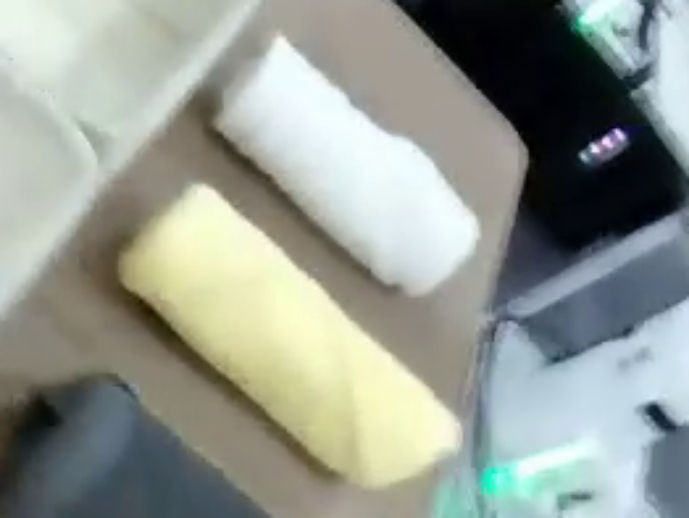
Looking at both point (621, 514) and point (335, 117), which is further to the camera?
point (621, 514)

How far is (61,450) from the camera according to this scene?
0.40 metres

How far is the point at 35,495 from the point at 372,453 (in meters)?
0.22

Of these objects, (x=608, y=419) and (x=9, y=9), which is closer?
(x=9, y=9)

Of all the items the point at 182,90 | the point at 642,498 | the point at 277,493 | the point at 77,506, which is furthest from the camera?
the point at 642,498

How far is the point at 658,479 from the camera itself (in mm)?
1262

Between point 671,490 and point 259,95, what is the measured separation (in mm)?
922

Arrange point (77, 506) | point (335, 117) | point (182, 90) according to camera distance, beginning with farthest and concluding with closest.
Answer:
point (335, 117) > point (182, 90) > point (77, 506)

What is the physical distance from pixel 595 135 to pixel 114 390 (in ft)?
7.58

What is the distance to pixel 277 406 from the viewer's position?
547 millimetres

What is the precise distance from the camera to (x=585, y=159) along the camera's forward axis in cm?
260.9

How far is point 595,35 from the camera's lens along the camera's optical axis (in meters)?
1.82

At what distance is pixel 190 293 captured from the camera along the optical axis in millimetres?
518

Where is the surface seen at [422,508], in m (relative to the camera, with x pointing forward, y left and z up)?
(0.645, -0.056, -0.170)

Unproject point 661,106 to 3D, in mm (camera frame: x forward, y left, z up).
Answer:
(1885, -653, 322)

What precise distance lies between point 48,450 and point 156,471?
0.166 ft

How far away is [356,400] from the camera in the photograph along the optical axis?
1.796 ft

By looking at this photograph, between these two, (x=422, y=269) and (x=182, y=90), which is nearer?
(x=182, y=90)

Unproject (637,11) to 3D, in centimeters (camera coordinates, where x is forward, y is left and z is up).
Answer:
(189.0, -61.5, 51.9)

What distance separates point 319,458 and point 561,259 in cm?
229.1

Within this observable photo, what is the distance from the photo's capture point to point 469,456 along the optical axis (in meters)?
0.95

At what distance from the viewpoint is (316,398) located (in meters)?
0.54

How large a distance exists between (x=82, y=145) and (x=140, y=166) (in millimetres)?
214
